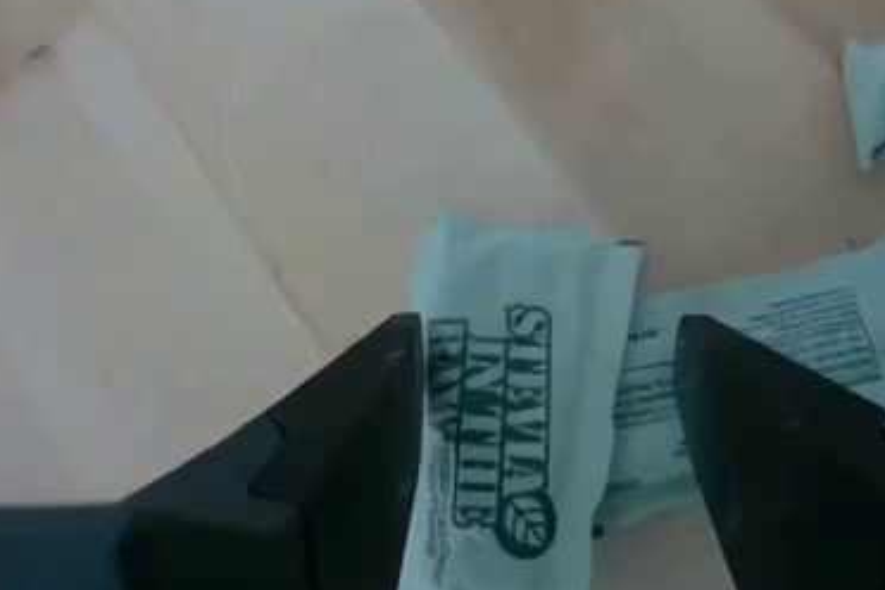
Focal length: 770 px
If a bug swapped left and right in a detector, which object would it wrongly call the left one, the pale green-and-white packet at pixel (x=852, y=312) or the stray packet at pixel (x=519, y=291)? the pale green-and-white packet
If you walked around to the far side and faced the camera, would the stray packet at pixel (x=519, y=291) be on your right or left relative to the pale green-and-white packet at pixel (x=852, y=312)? right
